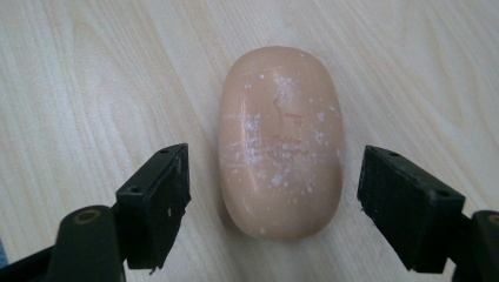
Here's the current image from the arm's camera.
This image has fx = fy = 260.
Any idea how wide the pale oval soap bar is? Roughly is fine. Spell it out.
Five centimetres

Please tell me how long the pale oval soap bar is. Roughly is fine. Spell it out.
Nine centimetres

